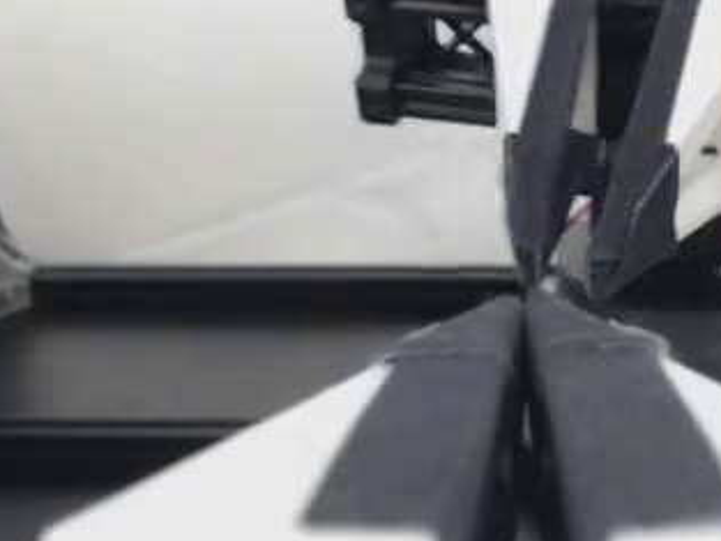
**Checking: how far is the spot at (199, 438) from my camera right now?
A: 45.9 inches
B: 24.7 inches**
B

**Checking: how far is the spot at (208, 24) from my camera right now?
A: 29.4 inches
B: 55.7 inches**
A

**Checking: how far is the spot at (42, 208) from my camera right now?
A: 31.0 inches
B: 19.3 inches
C: 79.8 inches
D: 49.7 inches**
A

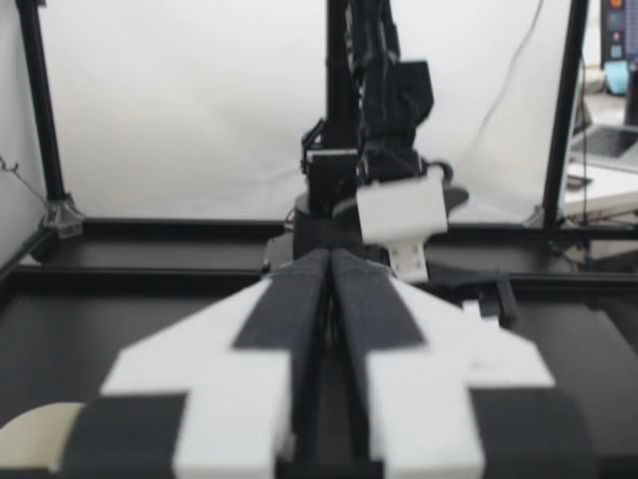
**Checking: how far is the spot at (549, 274) from my camera right now?
A: 28.1 inches
B: 42.3 inches**
A

**Checking: how far is the spot at (498, 181) from my camera right now?
A: 16.6 inches
B: 36.1 inches**
B

**Checking: how far is the spot at (170, 51) from my camera right now?
A: 30.8 inches
B: 57.2 inches**
A

